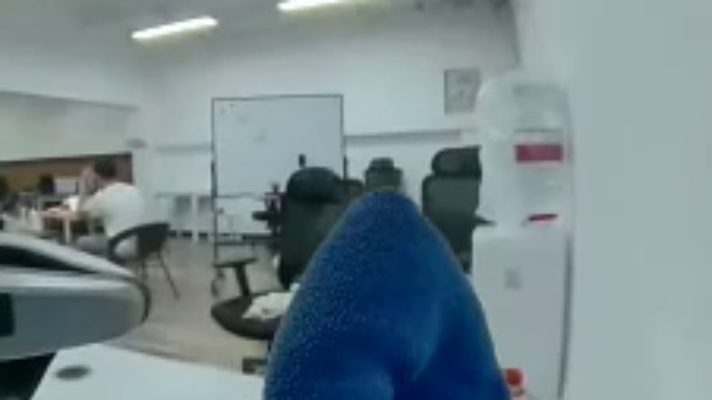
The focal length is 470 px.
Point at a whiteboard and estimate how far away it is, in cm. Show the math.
Pixel: (263, 137)
Edges: (212, 144), (341, 144)
Size in the image = 341 - 212 = 129 px
Real size: about 118.0 cm
Depth = focal length * real size / size in the image = 470 * 118.0 / 129 = 429.9 cm
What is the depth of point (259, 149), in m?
4.30
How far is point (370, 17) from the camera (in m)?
5.07
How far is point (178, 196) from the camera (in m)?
5.41
